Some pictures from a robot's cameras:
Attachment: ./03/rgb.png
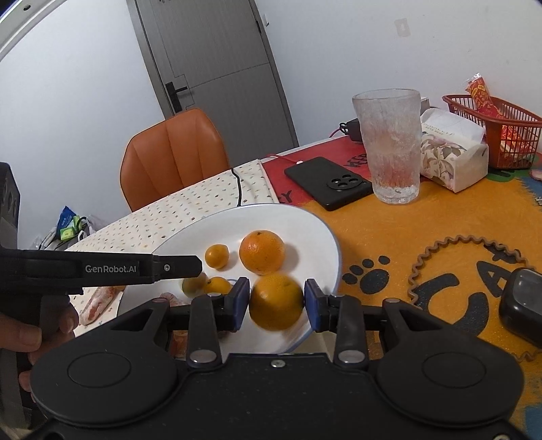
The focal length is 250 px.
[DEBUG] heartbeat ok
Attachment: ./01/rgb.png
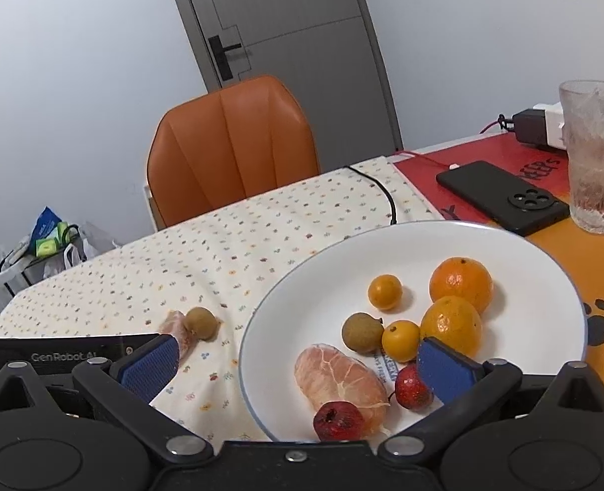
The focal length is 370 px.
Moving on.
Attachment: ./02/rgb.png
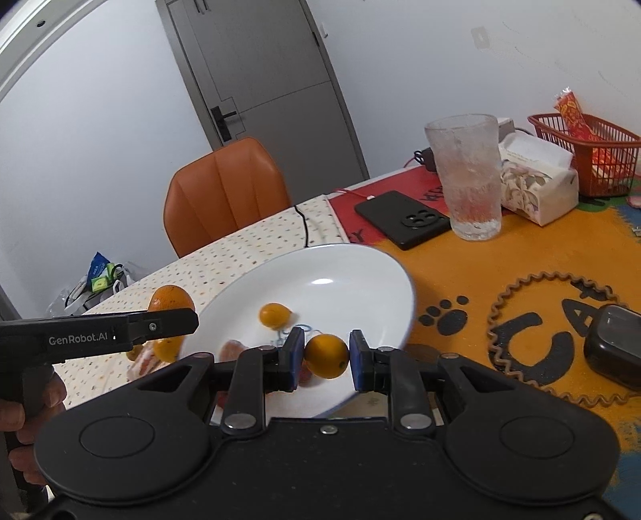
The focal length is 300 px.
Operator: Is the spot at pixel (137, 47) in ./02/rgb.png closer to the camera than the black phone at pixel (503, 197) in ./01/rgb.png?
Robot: nope
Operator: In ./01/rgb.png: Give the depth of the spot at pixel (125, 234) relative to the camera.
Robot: 1980 millimetres
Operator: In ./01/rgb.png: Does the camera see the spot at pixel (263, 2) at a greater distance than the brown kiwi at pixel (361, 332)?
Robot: yep
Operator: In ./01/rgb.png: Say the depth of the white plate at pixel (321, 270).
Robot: 284 millimetres
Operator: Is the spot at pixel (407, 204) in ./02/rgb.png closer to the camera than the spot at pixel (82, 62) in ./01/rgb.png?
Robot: yep
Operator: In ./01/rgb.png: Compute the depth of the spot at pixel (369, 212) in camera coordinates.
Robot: 413 millimetres
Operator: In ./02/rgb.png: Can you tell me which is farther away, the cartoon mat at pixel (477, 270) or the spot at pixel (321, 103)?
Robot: the spot at pixel (321, 103)
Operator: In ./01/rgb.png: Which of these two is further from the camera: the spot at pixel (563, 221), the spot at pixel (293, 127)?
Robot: the spot at pixel (293, 127)
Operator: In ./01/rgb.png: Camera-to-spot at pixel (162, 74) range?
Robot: 1634 millimetres
